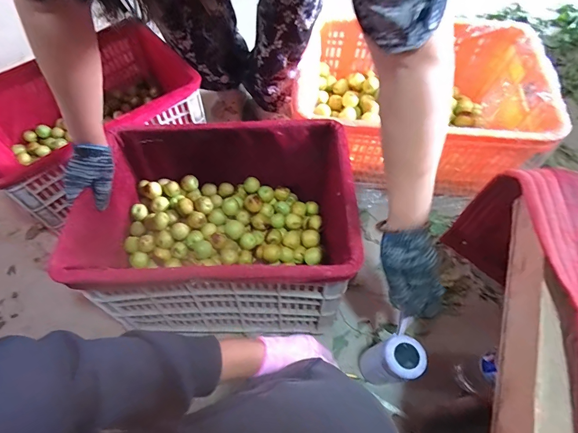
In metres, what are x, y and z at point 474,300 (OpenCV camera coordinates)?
(0.414, 0.188, 0.814)

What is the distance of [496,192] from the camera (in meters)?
0.598

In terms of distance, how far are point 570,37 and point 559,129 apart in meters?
0.840

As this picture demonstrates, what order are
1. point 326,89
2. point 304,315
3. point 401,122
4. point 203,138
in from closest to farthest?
point 401,122, point 304,315, point 203,138, point 326,89

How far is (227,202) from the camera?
0.759 meters

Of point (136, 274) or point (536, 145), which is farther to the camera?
point (536, 145)

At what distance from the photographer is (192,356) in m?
0.380

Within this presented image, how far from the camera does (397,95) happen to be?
45.8 cm

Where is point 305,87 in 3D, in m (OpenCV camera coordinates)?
(0.039, -0.337, 0.906)

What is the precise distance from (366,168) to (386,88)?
413 millimetres

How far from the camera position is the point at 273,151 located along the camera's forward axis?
75.5cm

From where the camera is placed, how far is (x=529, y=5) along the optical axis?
148.9cm

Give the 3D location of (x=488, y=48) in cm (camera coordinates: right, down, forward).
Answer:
(50.5, -42.8, 92.8)

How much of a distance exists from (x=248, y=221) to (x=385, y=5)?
0.511 metres

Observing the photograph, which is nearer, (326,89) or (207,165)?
(207,165)

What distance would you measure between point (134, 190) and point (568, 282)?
741 millimetres

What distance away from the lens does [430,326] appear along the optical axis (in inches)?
30.84

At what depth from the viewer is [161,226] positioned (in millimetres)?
717

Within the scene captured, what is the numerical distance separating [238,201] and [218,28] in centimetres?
40.2

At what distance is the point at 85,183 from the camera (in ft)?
1.921

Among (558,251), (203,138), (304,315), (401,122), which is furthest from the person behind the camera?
(203,138)

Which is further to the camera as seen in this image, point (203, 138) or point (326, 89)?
point (326, 89)

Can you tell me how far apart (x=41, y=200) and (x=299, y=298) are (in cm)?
58.9
